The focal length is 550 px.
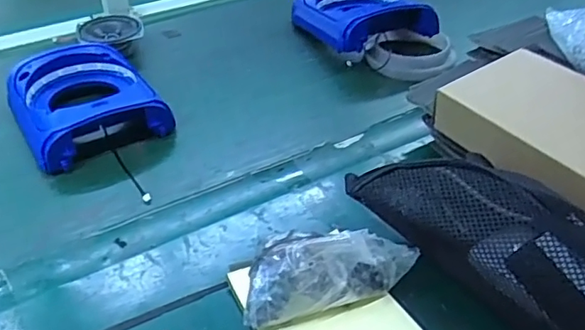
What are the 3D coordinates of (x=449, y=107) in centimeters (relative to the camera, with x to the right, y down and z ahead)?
(16.1, -6.0, 57.7)

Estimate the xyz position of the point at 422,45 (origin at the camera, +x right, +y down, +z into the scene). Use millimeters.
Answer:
(203, -187, 869)

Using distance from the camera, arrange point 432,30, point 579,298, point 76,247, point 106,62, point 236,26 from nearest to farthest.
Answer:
point 579,298, point 76,247, point 106,62, point 432,30, point 236,26

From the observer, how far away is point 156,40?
89.2cm

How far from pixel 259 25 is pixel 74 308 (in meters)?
0.592

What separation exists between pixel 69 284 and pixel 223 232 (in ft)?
0.505

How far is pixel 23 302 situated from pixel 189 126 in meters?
0.315

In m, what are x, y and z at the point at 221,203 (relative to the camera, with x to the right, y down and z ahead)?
(-0.077, 0.042, 0.591)

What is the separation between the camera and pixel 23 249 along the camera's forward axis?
537 millimetres

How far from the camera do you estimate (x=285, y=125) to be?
0.712 metres

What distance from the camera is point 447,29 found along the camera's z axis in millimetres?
1341

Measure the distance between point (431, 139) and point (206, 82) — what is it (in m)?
0.358

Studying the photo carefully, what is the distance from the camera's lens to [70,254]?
530 millimetres

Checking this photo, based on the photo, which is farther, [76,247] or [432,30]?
[432,30]

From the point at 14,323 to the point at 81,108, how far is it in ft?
0.869

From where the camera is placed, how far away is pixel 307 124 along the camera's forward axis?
70.6 centimetres

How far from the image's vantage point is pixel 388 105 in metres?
0.721

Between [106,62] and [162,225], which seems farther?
[106,62]

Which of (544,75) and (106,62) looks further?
(106,62)

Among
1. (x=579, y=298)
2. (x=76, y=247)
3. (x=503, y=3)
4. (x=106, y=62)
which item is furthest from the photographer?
(x=503, y=3)

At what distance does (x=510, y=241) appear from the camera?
0.444 meters

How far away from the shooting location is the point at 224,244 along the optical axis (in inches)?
21.34

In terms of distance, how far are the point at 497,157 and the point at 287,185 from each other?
216mm
